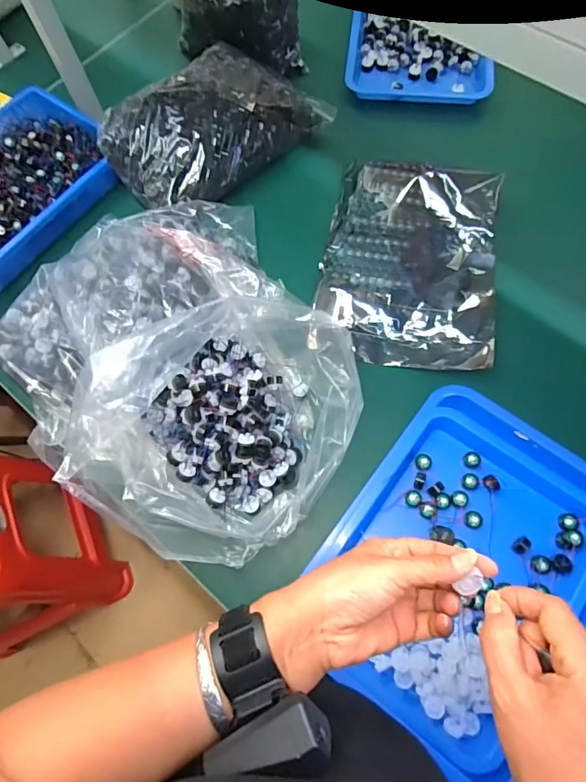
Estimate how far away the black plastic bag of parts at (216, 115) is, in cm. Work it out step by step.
Endpoints: (123, 185), (281, 76)
Real size: about 31.6 cm
Size in the image = sqrt((281 - 123)^2 + (185 - 76)^2) = 192 px
Focal length: about 470 px
Distance from the camera = focal length * real size / size in the image = 470 * 31.6 / 192 = 77.4 cm
